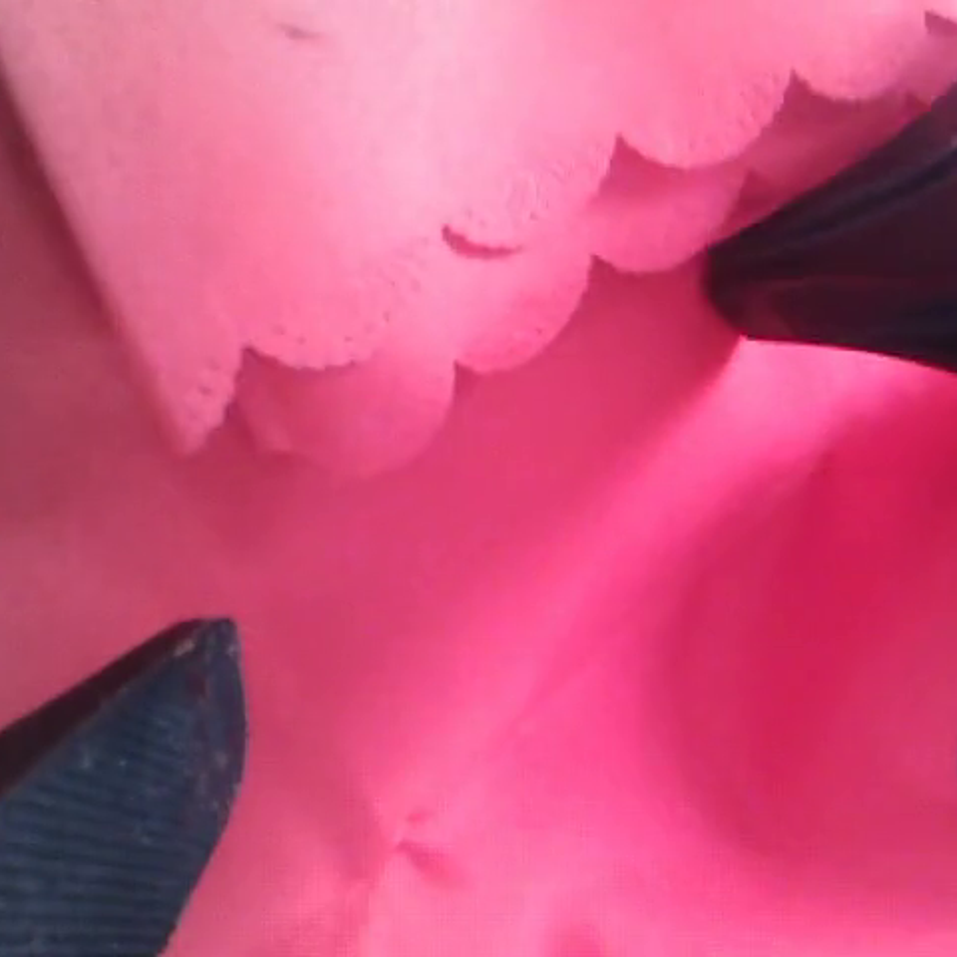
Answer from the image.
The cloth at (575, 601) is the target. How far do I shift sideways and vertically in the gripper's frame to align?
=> Go 0.9 centimeters left and 3.6 centimeters down.
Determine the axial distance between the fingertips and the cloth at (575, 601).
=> Around 8.4 centimeters forward.
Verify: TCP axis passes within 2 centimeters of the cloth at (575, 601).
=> No
